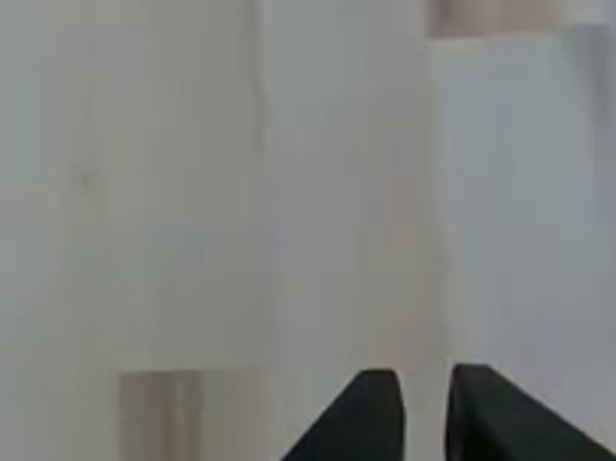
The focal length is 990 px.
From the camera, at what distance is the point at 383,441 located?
85mm

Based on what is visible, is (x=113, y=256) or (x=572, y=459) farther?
(x=113, y=256)

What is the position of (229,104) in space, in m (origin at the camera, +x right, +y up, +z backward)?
(-0.020, 0.032, -0.252)

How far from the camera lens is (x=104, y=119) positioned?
0.841 feet

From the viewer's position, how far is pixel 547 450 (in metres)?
0.081

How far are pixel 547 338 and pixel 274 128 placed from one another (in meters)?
0.086

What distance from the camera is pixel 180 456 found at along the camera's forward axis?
253mm

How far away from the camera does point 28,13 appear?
25.9 cm

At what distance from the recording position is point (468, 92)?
0.243 meters

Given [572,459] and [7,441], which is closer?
[572,459]

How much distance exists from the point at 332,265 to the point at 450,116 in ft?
0.155

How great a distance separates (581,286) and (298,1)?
100mm

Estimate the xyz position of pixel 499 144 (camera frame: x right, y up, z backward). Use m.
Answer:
(0.047, 0.021, -0.242)

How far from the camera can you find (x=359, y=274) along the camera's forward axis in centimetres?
24.7

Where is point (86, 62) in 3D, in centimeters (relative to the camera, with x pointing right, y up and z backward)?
(-5.7, 4.4, -25.7)

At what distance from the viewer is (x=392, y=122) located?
0.246 m

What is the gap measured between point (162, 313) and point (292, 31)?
0.260ft

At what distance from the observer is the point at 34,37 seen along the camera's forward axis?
25.9 cm

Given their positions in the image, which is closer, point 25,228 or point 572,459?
point 572,459

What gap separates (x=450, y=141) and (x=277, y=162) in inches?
1.72

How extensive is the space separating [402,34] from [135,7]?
0.069 m
